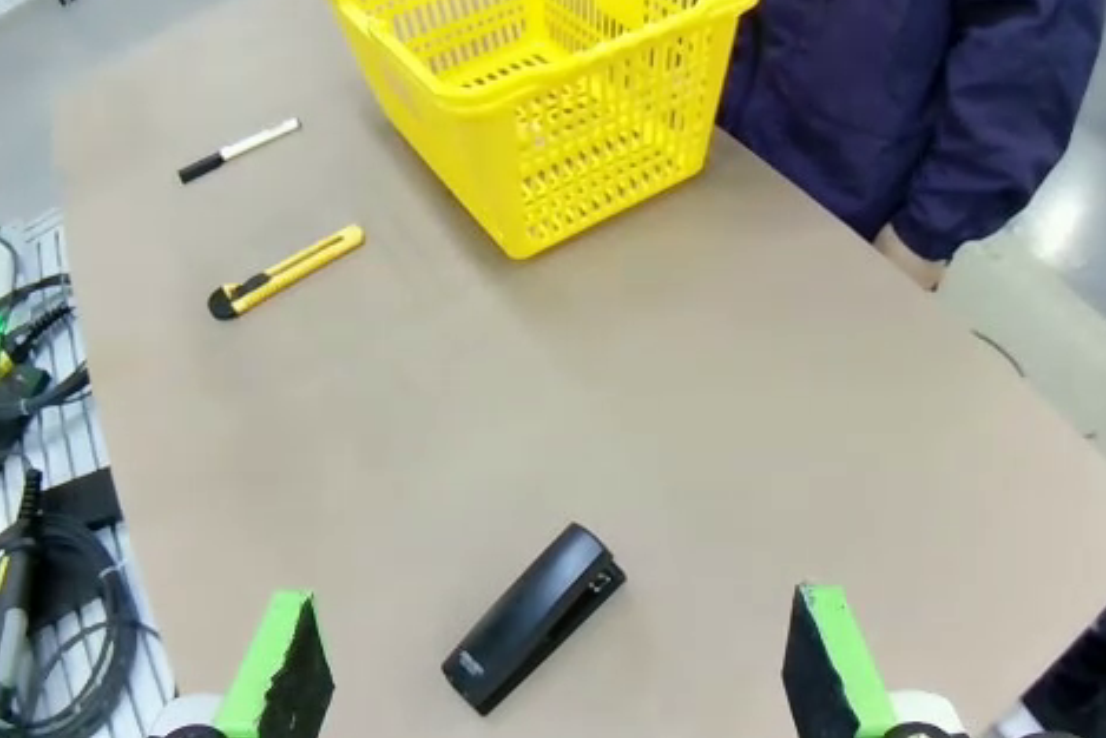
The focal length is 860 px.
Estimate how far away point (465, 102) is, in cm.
50.7
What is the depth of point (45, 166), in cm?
244.8
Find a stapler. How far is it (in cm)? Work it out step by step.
Location: (534, 616)
Edge pixels: (458, 690), (603, 545)
Span in the image = sqrt((603 - 458)^2 + (690 - 545)^2) = 205 px
Physical span: about 11.3 cm
Depth = focal length * physical span / span in the image = 860 * 11.3 / 205 = 47.4 cm
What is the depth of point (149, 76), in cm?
97.4
